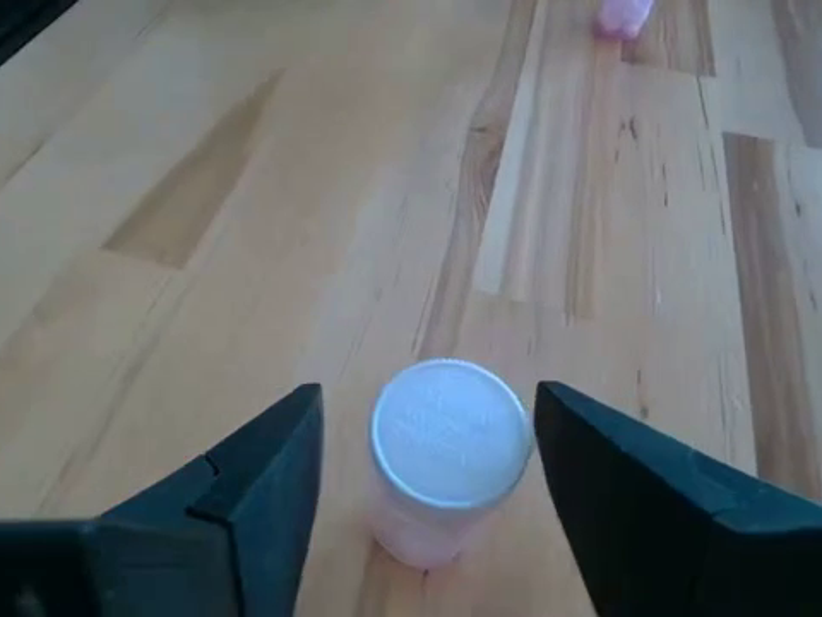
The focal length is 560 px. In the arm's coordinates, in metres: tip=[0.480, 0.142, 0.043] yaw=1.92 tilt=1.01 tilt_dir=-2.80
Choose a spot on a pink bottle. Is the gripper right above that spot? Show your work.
Pink bottle: pixel (451, 455)
Spot straight below the gripper: (441, 404)
Gap right in the picture: about 0.000 m
Gap up in the picture: about -0.015 m
Picture right, in the arm's axes = (cos(yaw), sin(yaw)) = (cos(1.92), sin(1.92)) = (-0.342, 0.940)
Picture up, in the arm's axes = (-sin(yaw), cos(yaw)) = (-0.940, -0.342)
Move = gap right * picture right + gap up * picture up = 0.000 * (-0.342, 0.940) + (-0.015) * (-0.940, -0.342) = (0.014, 0.005) m
Target = tip + move = (0.480, 0.142) + (0.014, 0.005) = (0.494, 0.147) m
Distance to move = sqrt(0.014^2 + 0.005^2) = 0.015 m
Lined up (within 0.02 m)? 0.015 < 0.02, so yes
